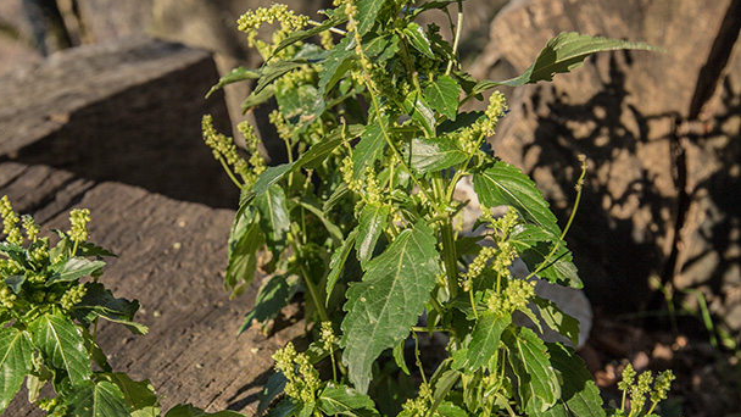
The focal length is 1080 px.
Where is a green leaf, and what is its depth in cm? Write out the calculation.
Location: (388, 299)
Edges: (350, 377), (427, 226)
Span in pixels = √((427 − 350)² + (377 − 226)²) = 169 px
Real span ≈ 6.3 cm
Depth = focal length × real span / span in pixels = 1080 × 6.3 / 169 = 40.3 cm
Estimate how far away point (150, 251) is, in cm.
68.9
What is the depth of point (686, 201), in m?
0.853
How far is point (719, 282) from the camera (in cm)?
86.9
